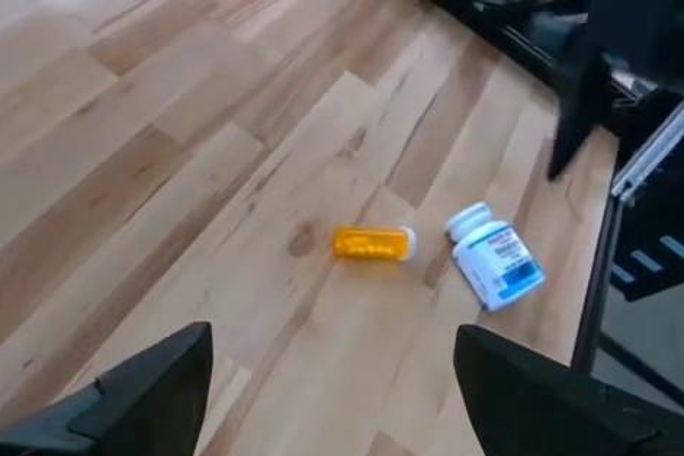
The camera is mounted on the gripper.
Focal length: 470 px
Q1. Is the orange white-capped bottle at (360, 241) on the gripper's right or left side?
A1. Right

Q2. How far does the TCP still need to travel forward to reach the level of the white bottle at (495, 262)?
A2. Approx. 0.258m

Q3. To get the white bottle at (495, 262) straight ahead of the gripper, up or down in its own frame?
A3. Down

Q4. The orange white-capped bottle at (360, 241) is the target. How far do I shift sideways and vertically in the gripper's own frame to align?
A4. Right: 0.036m and down: 0.053m

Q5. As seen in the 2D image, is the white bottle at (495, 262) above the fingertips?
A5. Yes

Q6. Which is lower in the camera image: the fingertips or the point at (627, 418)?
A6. The point at (627, 418)

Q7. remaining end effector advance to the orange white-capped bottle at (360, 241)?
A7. Approx. 0.257m

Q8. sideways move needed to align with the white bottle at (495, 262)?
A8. Right: 0.145m

